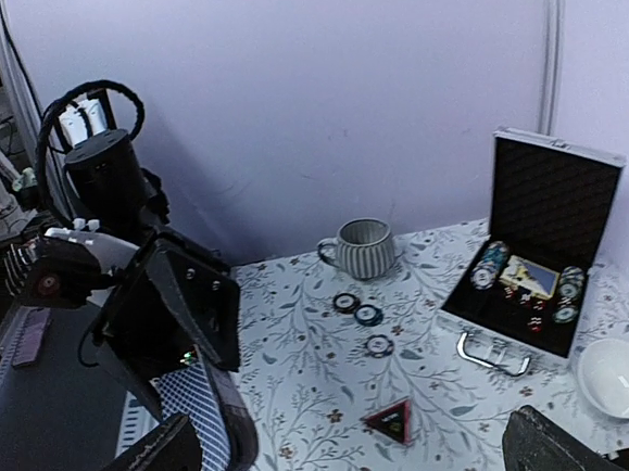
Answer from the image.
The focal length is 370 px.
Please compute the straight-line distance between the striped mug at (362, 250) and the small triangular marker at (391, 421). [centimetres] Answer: Somewhere around 26.8 cm.
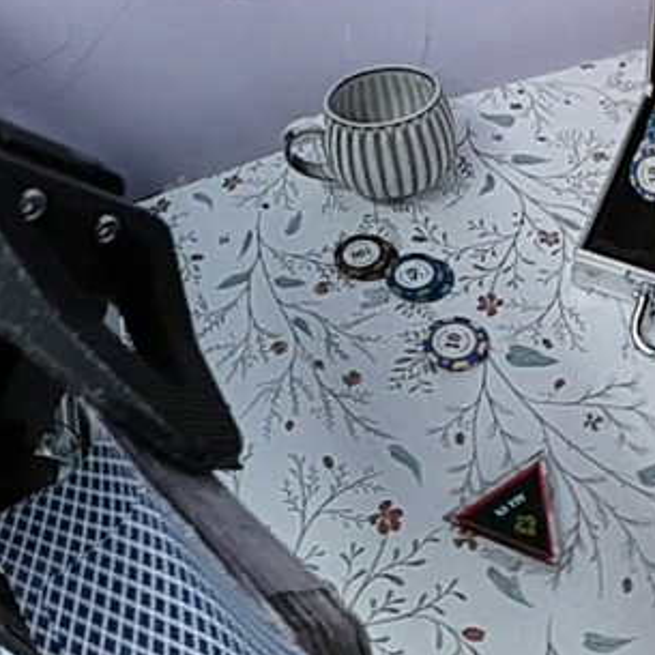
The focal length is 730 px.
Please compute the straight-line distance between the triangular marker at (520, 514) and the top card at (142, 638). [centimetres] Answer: Somewhere around 30.4 cm.
